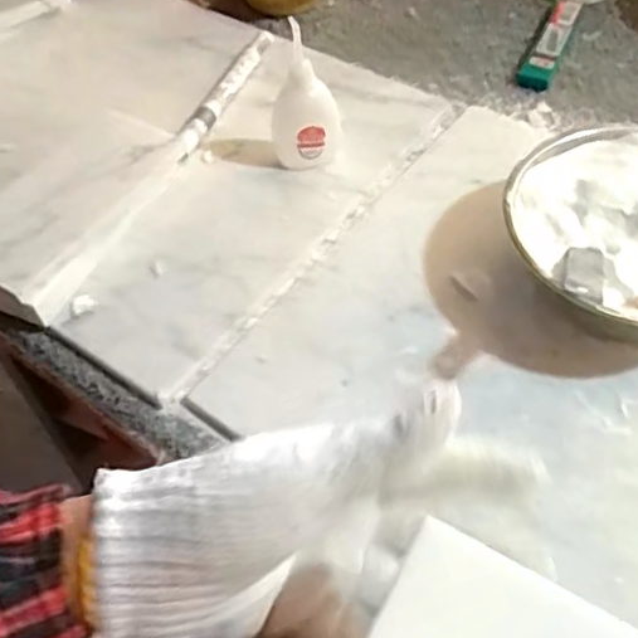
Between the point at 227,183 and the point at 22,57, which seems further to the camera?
the point at 22,57

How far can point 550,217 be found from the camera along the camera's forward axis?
430mm

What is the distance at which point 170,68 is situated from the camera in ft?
2.02

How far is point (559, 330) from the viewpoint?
1.428 ft

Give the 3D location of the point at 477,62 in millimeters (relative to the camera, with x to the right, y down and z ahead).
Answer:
(124, -200, 603)

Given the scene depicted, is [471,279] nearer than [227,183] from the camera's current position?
Yes

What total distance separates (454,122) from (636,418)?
0.25m

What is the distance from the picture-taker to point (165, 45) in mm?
628

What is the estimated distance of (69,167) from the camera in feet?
1.67

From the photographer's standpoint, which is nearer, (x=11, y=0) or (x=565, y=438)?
(x=565, y=438)

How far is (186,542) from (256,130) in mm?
394

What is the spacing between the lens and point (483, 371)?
0.43 metres

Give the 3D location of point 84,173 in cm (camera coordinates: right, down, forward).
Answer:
(-15.0, -9.4, 50.3)

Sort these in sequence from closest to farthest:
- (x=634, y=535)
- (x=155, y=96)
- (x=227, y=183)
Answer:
(x=634, y=535) < (x=227, y=183) < (x=155, y=96)

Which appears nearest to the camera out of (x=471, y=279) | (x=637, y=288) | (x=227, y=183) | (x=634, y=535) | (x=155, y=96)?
(x=634, y=535)

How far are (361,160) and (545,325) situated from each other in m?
0.18

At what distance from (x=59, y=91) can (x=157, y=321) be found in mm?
260

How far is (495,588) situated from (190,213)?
33.1 centimetres

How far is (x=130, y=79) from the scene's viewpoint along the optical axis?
2.018 ft

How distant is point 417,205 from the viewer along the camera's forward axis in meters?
0.50

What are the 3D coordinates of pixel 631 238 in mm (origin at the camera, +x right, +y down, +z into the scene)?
(168, -44, 422)

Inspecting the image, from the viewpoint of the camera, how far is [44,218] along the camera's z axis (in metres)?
0.47

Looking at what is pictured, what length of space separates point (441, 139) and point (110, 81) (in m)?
0.27
